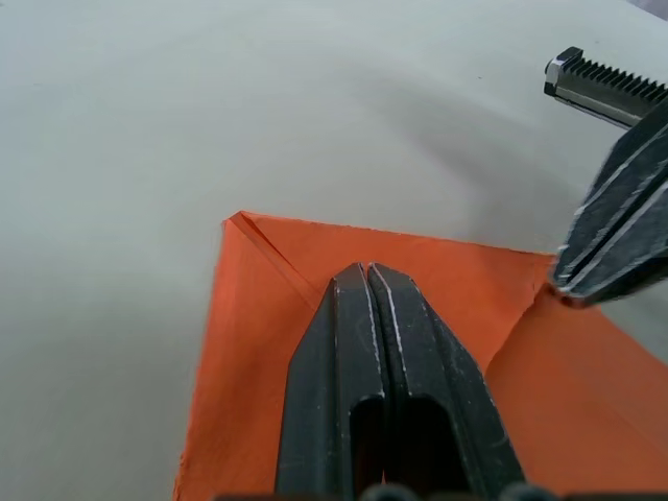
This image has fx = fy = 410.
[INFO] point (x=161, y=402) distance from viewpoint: 3.0 inches
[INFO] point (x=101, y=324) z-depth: 3.3 inches
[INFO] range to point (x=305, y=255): 4.1 inches
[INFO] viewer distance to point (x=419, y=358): 2.4 inches
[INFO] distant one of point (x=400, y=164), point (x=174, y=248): Point (x=400, y=164)
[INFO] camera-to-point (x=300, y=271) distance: 4.0 inches
